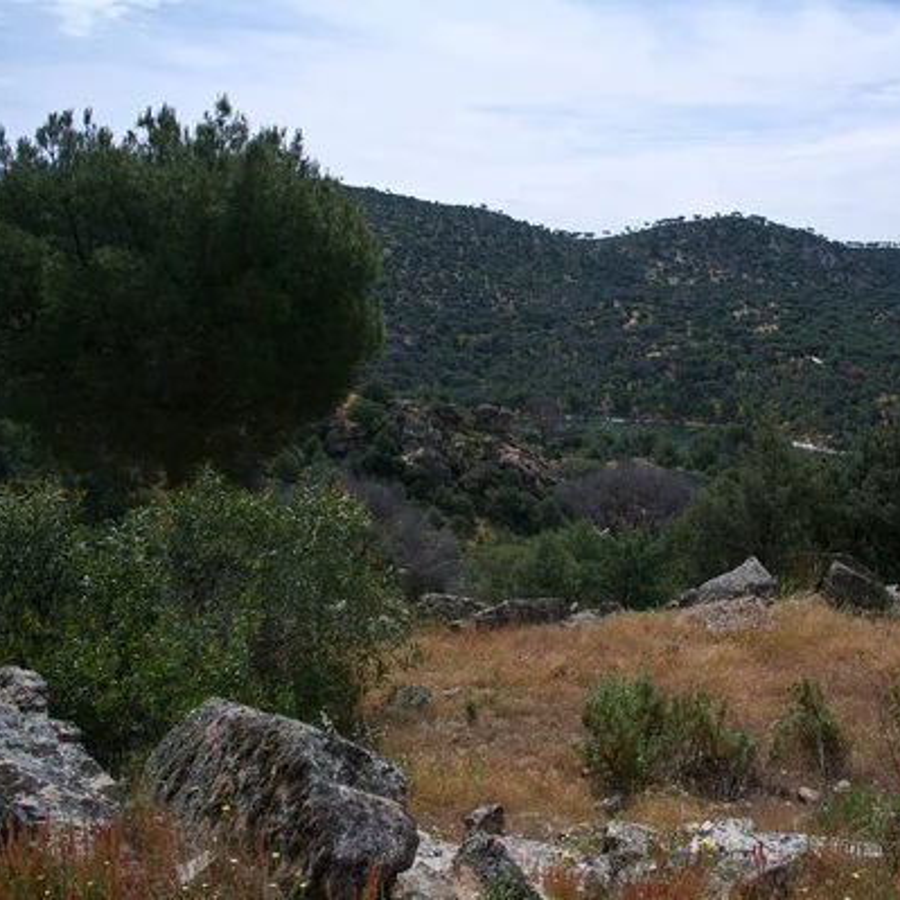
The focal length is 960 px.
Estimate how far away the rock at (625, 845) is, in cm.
489.1
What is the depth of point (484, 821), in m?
5.77
